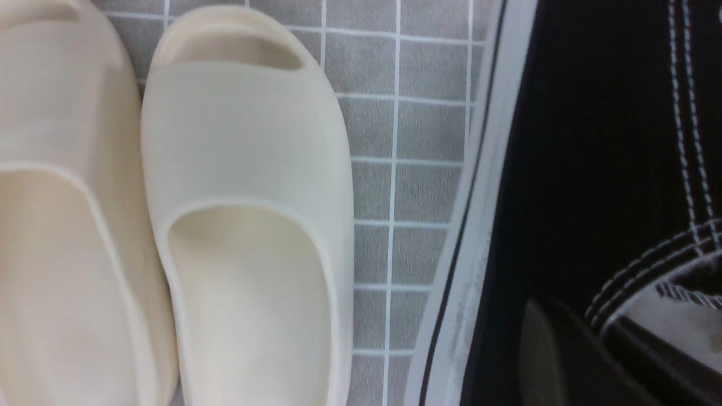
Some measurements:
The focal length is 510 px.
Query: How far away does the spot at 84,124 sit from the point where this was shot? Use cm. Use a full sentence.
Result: From the viewpoint of this photo, the spot at 84,124 is 25 centimetres away.
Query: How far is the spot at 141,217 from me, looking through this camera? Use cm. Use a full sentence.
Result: The distance from the camera to the spot at 141,217 is 28 centimetres.
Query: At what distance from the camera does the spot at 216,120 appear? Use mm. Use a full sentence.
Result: The spot at 216,120 lies at roughly 248 millimetres from the camera.
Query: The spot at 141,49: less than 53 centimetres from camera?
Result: yes
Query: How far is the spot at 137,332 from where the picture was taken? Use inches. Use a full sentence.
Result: Measured from the camera, the spot at 137,332 is 11 inches away.
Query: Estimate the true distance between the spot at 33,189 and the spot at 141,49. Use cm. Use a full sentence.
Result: distance from the spot at 33,189 to the spot at 141,49 is roughly 10 centimetres
